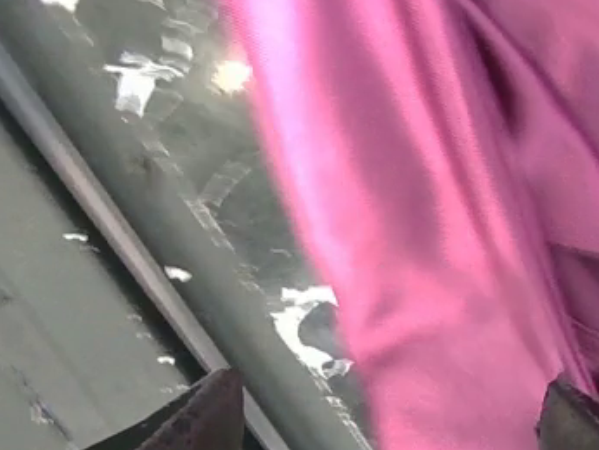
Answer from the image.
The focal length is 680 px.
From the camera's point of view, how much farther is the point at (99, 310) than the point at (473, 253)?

7.7 centimeters

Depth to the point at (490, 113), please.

15.1 centimeters

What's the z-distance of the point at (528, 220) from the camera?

15.1 centimeters

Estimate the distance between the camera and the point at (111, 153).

22.1 centimeters

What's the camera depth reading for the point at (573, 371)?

15.2 centimeters

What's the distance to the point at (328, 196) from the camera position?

16.3 centimeters

